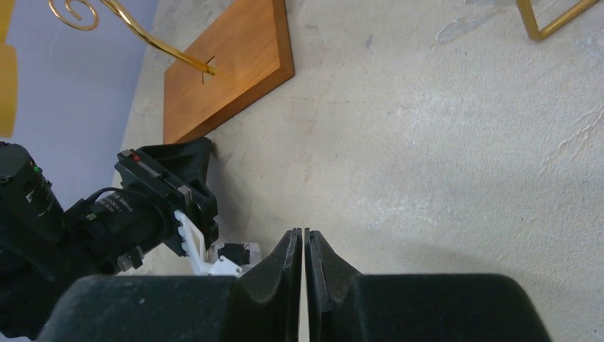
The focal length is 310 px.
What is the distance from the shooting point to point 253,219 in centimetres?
28.9

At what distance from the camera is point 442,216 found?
182 millimetres

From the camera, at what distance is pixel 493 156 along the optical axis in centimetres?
17.0

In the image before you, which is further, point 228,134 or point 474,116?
point 228,134

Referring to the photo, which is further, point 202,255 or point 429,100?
point 202,255

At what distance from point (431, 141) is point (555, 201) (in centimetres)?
7.1

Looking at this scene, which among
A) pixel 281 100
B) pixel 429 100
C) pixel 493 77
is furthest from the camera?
pixel 281 100

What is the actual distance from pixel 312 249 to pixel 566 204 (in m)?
0.13

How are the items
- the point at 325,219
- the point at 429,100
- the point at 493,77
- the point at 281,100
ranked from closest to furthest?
the point at 493,77 < the point at 429,100 < the point at 325,219 < the point at 281,100

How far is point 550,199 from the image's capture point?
0.493 feet

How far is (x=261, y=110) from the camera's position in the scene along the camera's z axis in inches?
12.13

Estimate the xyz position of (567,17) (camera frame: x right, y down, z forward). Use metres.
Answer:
(0.133, -0.081, 0.156)

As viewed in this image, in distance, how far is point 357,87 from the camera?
0.24 metres

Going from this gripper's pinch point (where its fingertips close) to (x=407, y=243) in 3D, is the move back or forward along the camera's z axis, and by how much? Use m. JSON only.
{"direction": "forward", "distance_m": 0.044}

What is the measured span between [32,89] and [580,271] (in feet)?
2.17

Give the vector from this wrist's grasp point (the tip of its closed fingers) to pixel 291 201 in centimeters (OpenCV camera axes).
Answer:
(-1.2, -0.4, 11.3)

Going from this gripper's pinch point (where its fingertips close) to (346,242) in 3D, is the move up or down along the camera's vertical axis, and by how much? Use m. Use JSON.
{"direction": "down", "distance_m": 0.022}

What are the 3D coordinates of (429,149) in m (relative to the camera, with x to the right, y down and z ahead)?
(0.076, -0.016, 0.193)

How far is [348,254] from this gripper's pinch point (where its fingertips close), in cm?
8.2

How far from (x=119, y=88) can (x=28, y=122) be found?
143 mm

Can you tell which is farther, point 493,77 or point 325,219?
point 325,219

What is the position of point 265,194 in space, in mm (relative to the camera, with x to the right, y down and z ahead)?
(-39, 17, 284)

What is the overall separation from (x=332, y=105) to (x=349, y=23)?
0.07m

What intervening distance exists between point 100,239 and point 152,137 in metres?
0.28

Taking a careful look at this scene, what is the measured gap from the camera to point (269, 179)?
0.931 feet

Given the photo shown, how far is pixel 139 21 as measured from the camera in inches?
21.60

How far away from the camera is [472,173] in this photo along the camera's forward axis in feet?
0.57
